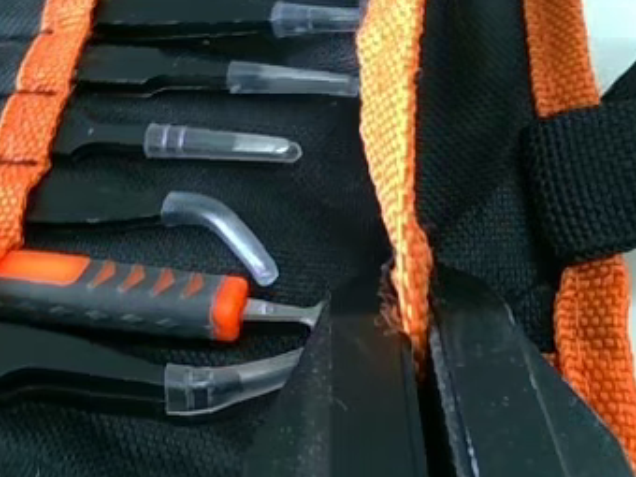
**Question:** Point (550,0) closer than 6.2 cm to the lens?
**Answer:** no

**Question:** Point (109,66) closer than 9 cm to the lens?
**Answer:** no

**Question:** Point (21,393) closer than 4 cm to the lens?
**Answer:** no

**Question:** Point (156,262) closer than 9 cm to the lens?
**Answer:** no

